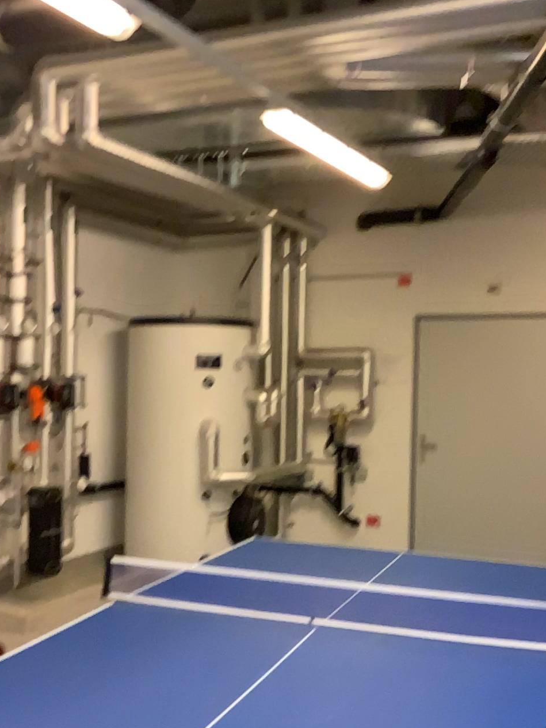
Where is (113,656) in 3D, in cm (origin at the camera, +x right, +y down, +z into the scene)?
(-46, 84, 262)

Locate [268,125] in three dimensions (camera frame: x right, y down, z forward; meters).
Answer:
(-0.02, -1.14, 4.48)

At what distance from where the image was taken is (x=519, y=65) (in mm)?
4182

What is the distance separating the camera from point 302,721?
218cm

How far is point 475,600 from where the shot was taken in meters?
2.83

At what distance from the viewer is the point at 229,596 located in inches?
121

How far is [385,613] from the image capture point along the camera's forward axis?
9.53 ft

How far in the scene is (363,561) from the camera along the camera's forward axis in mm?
3077

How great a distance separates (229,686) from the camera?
240 cm

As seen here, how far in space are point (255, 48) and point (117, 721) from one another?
2.85 metres

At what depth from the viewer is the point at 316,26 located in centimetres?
398

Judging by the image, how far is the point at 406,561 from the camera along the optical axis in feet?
9.95

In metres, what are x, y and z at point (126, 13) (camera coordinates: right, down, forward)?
(-0.51, -1.21, 3.23)
